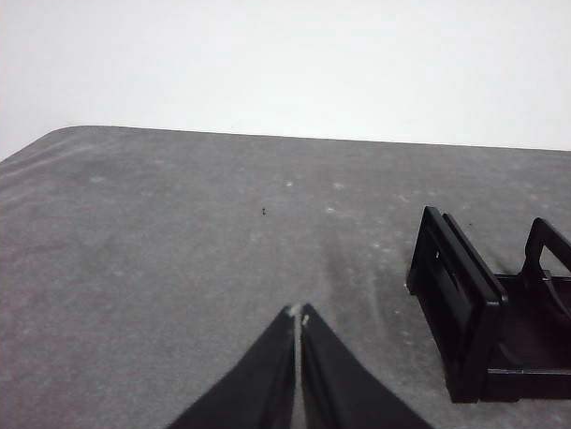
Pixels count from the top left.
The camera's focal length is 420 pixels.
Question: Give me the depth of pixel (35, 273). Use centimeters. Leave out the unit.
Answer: 36

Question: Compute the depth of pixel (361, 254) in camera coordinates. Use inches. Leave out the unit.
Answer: 16

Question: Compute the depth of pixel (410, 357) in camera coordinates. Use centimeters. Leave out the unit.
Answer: 30

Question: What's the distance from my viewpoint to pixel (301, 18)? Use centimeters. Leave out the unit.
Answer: 64

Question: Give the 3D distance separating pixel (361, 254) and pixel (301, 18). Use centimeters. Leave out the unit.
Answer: 41

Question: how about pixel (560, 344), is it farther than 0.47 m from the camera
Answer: no

